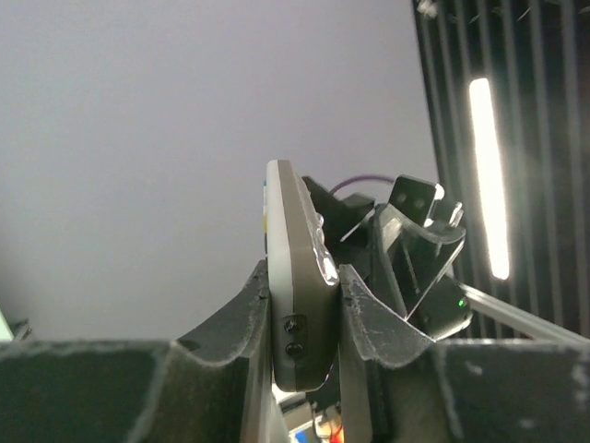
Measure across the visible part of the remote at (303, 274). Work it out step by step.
Physical size ≈ 2.1 cm
Edges: (268, 277), (336, 272)
Apparent size = sqrt((336 - 268)^2 + (277 - 272)^2) = 68 px
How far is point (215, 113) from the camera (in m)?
0.765
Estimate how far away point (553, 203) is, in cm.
192.9
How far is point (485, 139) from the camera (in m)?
2.208
